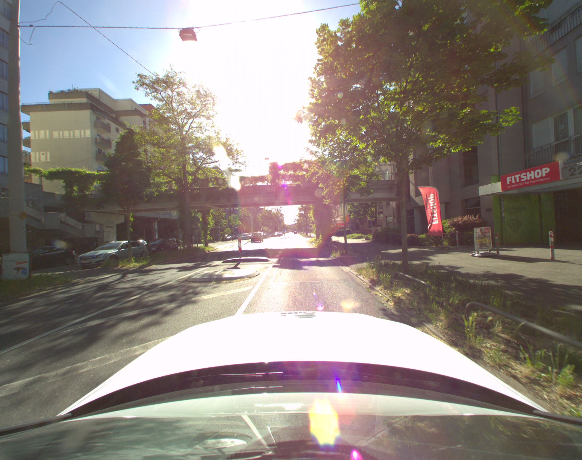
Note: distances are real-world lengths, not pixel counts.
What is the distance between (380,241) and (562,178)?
10.7 m

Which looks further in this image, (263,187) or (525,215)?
(263,187)

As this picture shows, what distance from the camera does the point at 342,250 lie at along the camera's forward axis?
14.1 m

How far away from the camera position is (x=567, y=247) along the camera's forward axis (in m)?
9.13

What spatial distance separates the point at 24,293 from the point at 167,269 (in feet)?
14.2

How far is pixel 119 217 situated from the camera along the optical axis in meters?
26.3

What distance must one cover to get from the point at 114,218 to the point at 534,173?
3508 centimetres

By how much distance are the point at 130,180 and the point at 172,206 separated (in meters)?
12.1

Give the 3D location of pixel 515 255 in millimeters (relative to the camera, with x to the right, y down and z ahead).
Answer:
(8139, 987, 8034)

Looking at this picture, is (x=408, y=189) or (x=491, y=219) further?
(x=408, y=189)

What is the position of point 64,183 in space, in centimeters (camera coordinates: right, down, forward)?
(-2263, -440, 2140)

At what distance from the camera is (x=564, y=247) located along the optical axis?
924cm

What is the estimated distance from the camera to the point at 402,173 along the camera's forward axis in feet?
19.6

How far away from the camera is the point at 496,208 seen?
38.8ft

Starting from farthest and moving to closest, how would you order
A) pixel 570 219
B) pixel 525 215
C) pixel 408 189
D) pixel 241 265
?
pixel 408 189
pixel 570 219
pixel 525 215
pixel 241 265

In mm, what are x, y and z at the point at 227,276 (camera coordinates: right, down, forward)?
(-2204, 1533, 7127)

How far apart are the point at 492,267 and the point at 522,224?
864 centimetres

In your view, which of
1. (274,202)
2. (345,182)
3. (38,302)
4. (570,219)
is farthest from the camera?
(274,202)

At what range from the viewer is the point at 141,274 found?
9171 millimetres

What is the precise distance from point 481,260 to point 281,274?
704 cm

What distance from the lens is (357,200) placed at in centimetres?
2606

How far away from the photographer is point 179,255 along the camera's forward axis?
15566mm

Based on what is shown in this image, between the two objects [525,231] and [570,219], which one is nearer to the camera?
[525,231]
